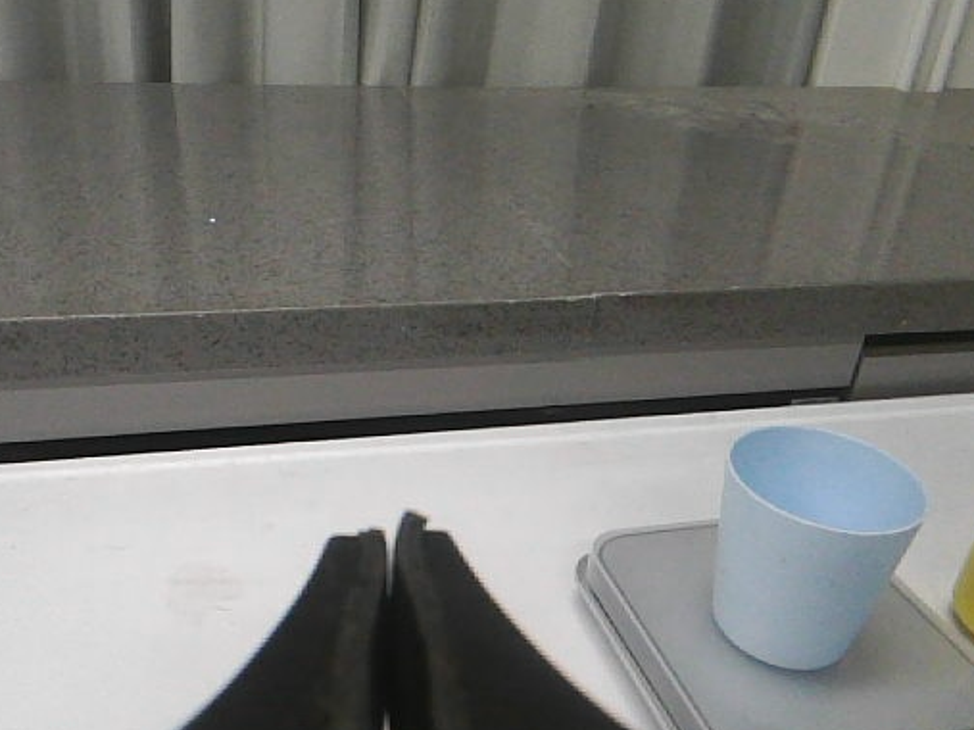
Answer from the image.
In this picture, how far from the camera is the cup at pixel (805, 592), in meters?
About 0.372 m.
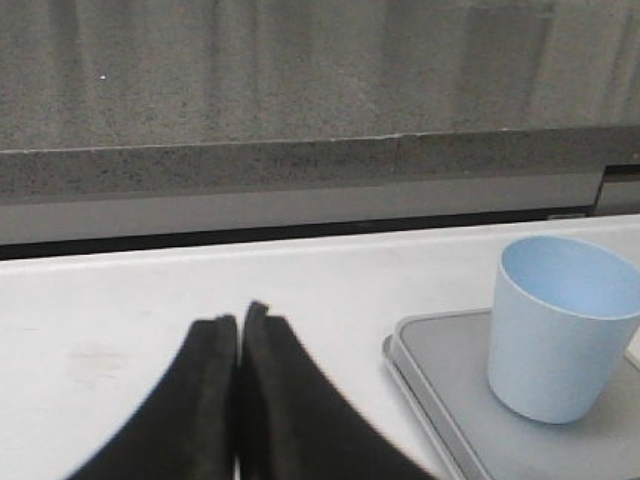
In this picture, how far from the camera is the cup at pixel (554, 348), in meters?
About 0.369 m.
